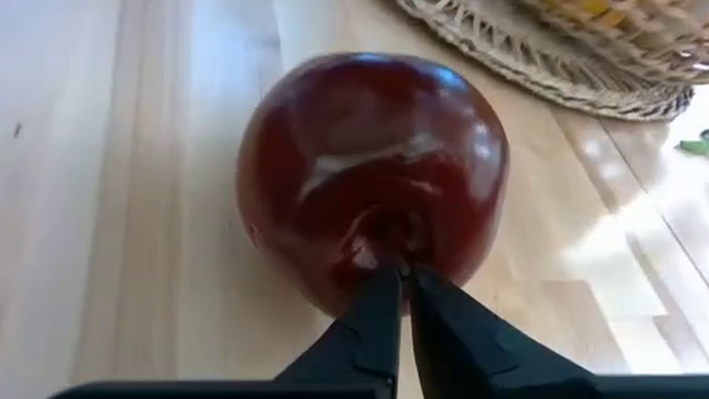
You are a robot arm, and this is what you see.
The depth of the spot at pixel (644, 365) exceeds that of the spot at pixel (404, 270) by 0.078 m.
Judging by eye, the spot at pixel (214, 138) is 0.189 m from the camera.
The distance from the camera to the spot at pixel (673, 227) is 0.251 m.
The estimated depth of the spot at pixel (25, 315) from the camera is 0.128 m.
The range from the camera to the spot at pixel (19, 18) is 0.200 m.
